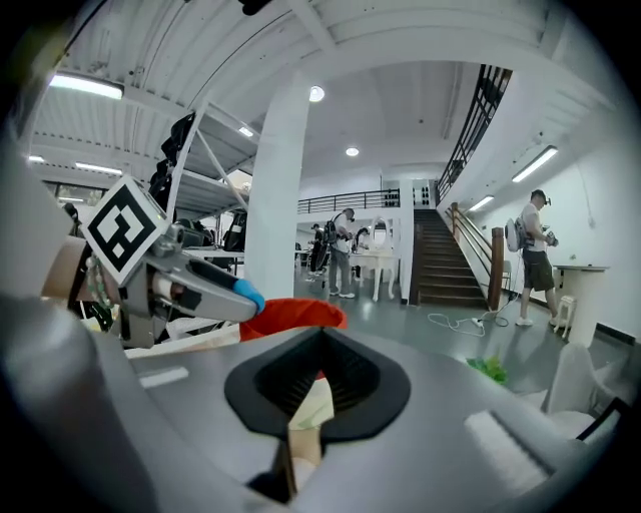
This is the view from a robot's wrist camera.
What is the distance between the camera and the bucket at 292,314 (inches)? Roughly 12.6 in.
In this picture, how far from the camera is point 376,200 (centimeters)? Its depth is about 639.2 cm.
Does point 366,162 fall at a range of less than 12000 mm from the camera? yes
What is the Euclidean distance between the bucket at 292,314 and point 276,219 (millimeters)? I get 667 mm.
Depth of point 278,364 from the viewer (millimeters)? About 64 mm.
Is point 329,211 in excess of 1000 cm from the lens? no
